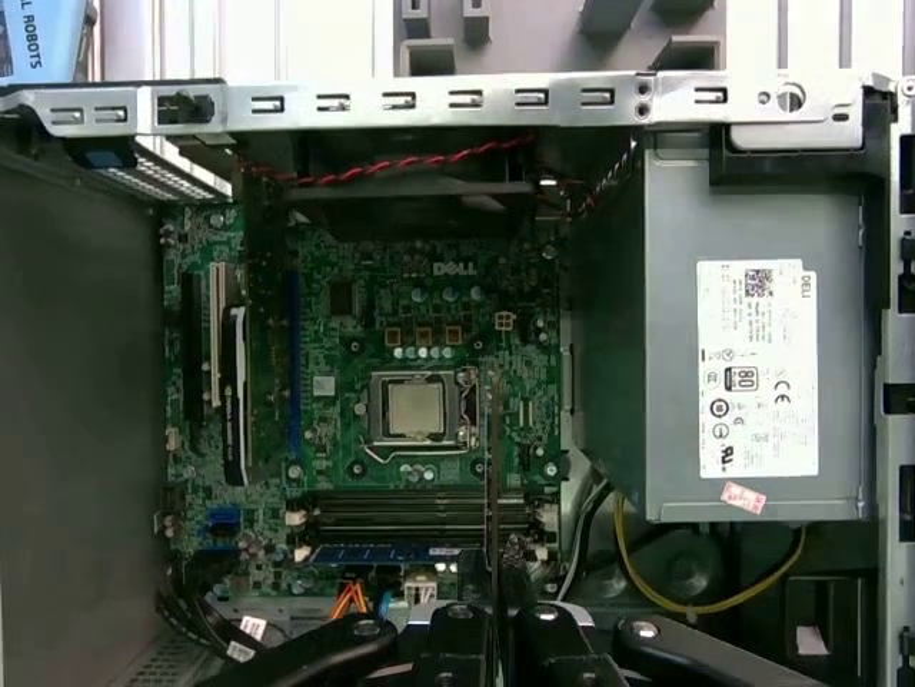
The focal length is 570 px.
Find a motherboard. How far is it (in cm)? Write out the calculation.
Pixel: (350, 379)
Edge pixels: (167, 400), (560, 402)
Size in pixels = sqrt((560 - 167)^2 + (402 - 400)^2) = 393 px
Actual size ≈ 24.2 cm
Distance = focal length * actual size / size in pixels = 570 * 24.2 / 393 = 35.1 cm
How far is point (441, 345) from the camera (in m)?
0.343
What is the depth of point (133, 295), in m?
0.321
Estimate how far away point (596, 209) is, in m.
0.273
